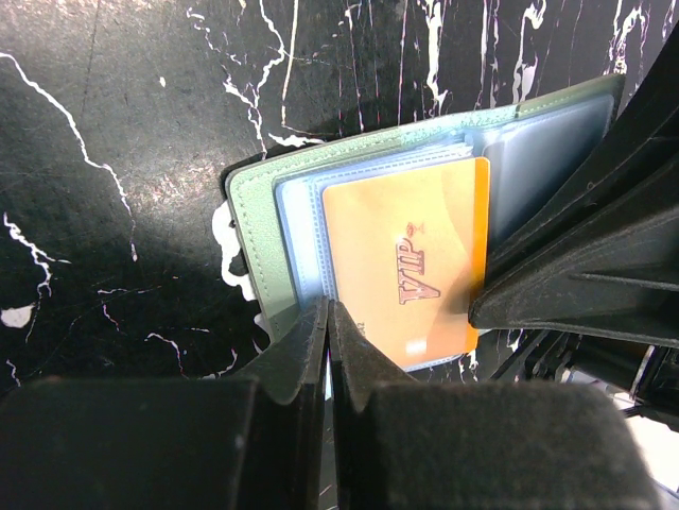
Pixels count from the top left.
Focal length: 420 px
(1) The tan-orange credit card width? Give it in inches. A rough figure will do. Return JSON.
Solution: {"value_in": 2}
